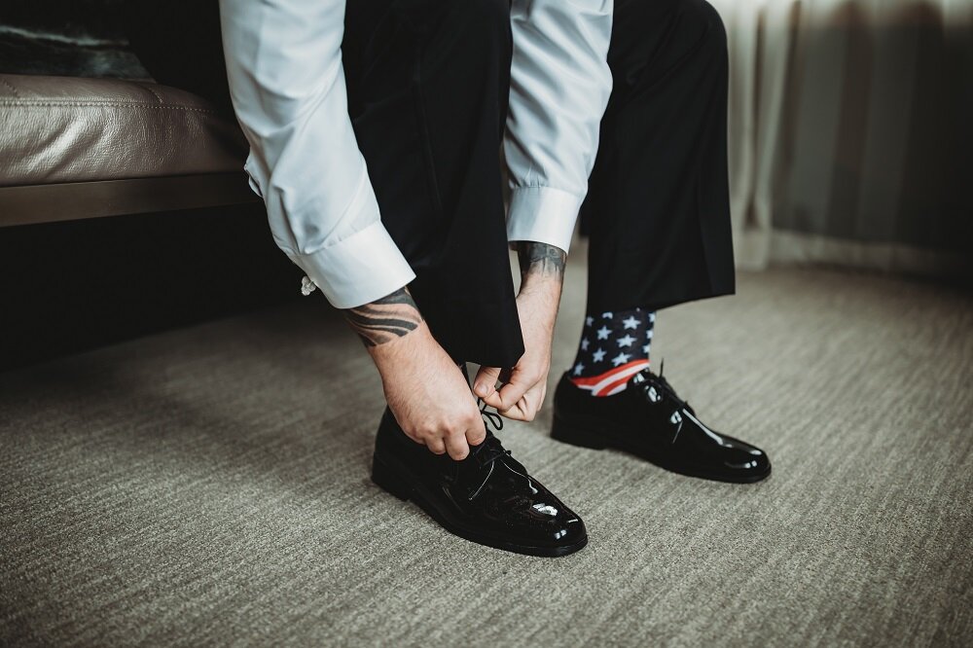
Input: How long is the patent leather shoe located at (654,430) from one end to the other? Use metres.
Output: 0.28 m
Input: For a 0.04 m opening, is the shirt cuff located at (357,268) narrow enough? Return a boolean.
Output: false
Input: Judging by the image, how wide do you think the american flag sock is? Use metres.
Output: 0.09 m
Input: Verify: width of the patent leather shoe located at (654,430) > 0.045 m? Return a boolean.
Output: true
